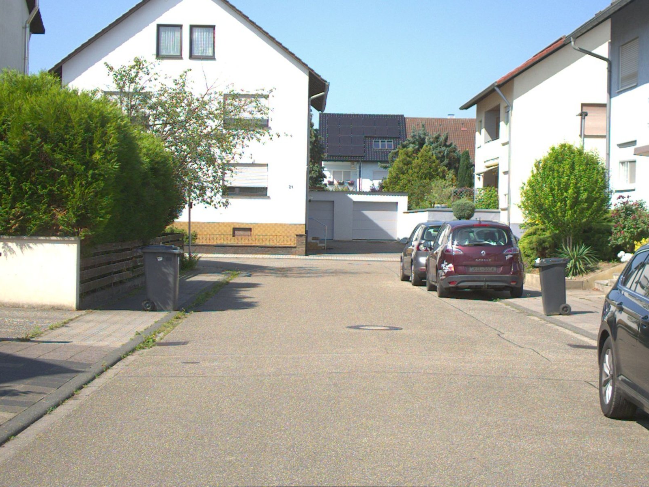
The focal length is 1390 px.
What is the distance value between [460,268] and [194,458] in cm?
2000

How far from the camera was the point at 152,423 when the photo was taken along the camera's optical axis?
1041 centimetres

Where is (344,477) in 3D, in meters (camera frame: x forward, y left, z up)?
(8.29, -0.12, -1.38)

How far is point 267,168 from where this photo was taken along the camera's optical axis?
56.9 metres

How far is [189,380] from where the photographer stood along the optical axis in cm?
1329

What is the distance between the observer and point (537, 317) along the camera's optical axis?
935 inches

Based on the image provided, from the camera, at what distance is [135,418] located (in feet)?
35.4

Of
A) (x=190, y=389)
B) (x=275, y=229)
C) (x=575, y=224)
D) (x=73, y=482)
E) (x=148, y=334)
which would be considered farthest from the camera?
(x=275, y=229)

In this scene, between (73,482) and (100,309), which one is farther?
(100,309)

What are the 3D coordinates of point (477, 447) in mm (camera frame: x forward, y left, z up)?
(9467, -1040, -1376)

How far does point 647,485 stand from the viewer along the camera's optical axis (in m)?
8.23

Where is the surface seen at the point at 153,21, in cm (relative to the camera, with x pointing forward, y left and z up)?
(5672, 697, 899)

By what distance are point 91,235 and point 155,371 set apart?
27.7 ft

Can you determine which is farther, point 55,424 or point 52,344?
point 52,344

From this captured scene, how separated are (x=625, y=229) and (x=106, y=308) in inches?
600

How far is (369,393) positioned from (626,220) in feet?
72.2

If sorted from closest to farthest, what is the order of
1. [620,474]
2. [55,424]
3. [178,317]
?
1. [620,474]
2. [55,424]
3. [178,317]

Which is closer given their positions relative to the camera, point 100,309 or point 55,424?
point 55,424

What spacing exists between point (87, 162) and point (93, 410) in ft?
36.1

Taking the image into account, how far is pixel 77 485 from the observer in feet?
26.4

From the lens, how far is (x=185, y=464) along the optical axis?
8766mm

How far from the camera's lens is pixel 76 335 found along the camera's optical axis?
17820 millimetres

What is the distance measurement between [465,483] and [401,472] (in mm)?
498
